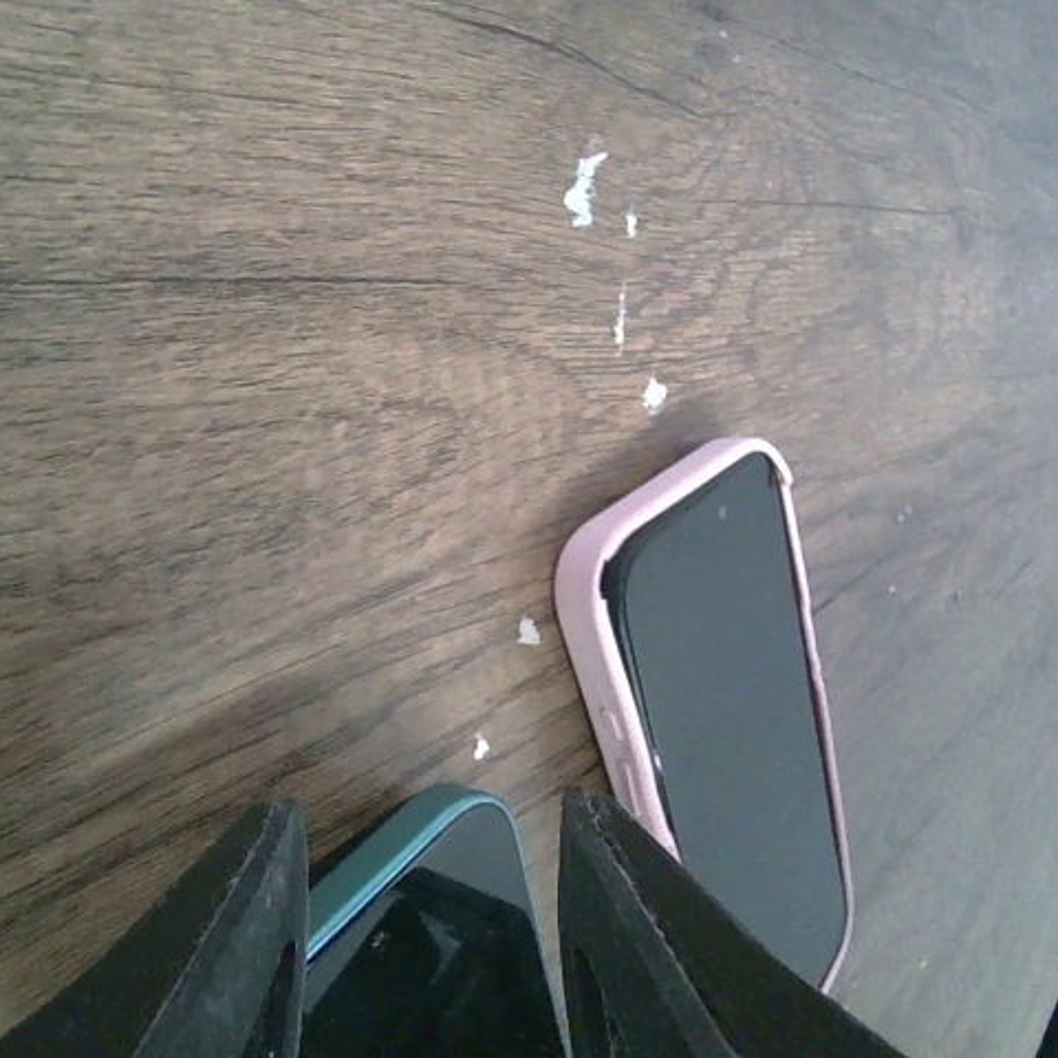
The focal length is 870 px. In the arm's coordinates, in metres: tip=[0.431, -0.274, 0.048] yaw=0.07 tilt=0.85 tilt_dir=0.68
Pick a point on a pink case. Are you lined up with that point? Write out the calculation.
Pink case: pixel (583, 616)
Going straight down, the gripper lands at: (257, 786)
Error right in the image ≈ 0.065 m
Error up in the image ≈ 0.021 m
Image right, in the arm's axes = (cos(yaw), sin(yaw)) = (cos(0.07), sin(0.07)) = (0.998, 0.070)
Image up, in the arm's axes = (-sin(yaw), cos(yaw)) = (-0.070, 0.998)
Move = error right * image right + error up * image up = 0.065 * (0.998, 0.070) + 0.021 * (-0.070, 0.998) = (0.063, 0.026) m
New position = tip + move = (0.431, -0.274) + (0.063, 0.026) = (0.494, -0.248) m
Distance to move = sqrt(0.063^2 + 0.026^2) = 0.068 m
Lined up (within 0.02 m)? 0.068 >= 0.02, so no
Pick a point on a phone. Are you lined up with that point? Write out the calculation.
Phone: pixel (679, 585)
Going straight down, the gripper lands at: (257, 786)
Error right in the image ≈ 0.088 m
Error up in the image ≈ 0.026 m
Image right, in the arm's axes = (cos(yaw), sin(yaw)) = (cos(0.07), sin(0.07)) = (0.998, 0.070)
Image up, in the arm's axes = (-sin(yaw), cos(yaw)) = (-0.070, 0.998)
Move = error right * image right + error up * image up = 0.088 * (0.998, 0.070) + 0.026 * (-0.070, 0.998) = (0.086, 0.032) m
New position = tip + move = (0.431, -0.274) + (0.086, 0.032) = (0.517, -0.242) m
Distance to move = sqrt(0.086^2 + 0.032^2) = 0.092 m
Lined up (within 0.02 m)? 0.092 >= 0.02, so no
